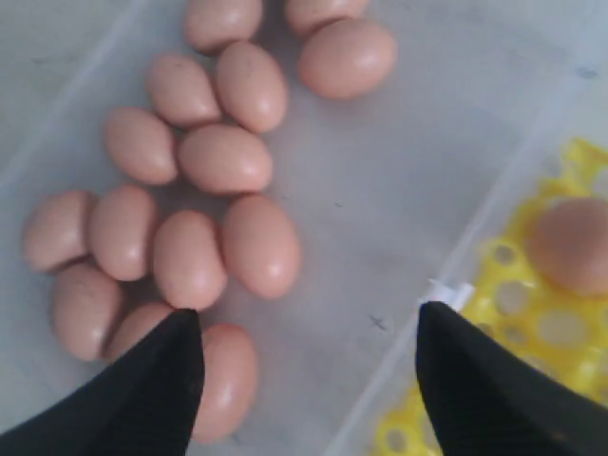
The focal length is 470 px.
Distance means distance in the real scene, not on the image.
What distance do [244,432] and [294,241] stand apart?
11.2cm

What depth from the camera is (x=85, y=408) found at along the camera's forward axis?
74 mm

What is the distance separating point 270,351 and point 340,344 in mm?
41

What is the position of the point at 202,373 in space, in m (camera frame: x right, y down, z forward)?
(-0.025, 0.042, 0.119)

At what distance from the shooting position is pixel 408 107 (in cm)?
29.2

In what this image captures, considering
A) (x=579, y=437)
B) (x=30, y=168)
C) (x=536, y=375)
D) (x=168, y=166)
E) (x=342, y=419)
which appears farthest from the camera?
(x=30, y=168)

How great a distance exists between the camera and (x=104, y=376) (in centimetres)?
8.5

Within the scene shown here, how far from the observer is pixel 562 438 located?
6.2 cm

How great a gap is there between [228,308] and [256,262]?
2.30 inches

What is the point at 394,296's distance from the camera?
26.5cm

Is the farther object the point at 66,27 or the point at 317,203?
the point at 66,27

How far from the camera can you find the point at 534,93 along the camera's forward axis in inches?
10.93

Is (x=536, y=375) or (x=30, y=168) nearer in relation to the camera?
(x=536, y=375)

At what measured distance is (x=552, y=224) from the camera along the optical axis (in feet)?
0.66

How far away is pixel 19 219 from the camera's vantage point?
33.5cm

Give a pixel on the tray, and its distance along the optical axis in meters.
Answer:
(517, 329), 0.218 meters

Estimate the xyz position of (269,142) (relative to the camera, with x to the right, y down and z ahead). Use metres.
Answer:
(-0.022, -0.043, 0.306)

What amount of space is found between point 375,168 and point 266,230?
0.08 meters
